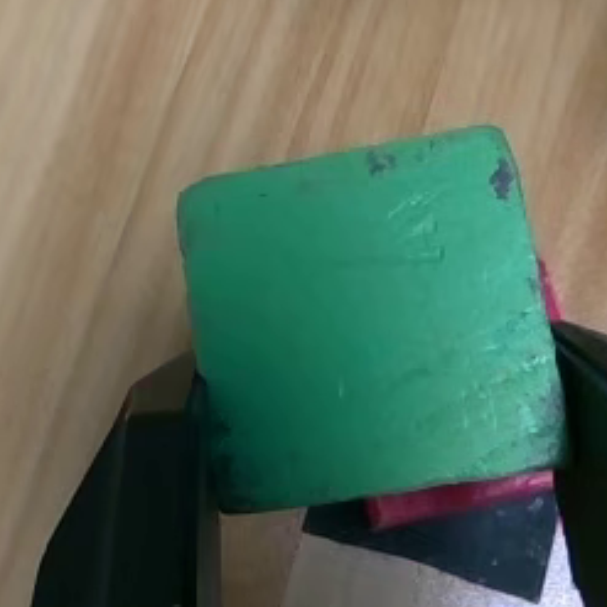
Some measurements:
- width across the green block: 4.2 cm
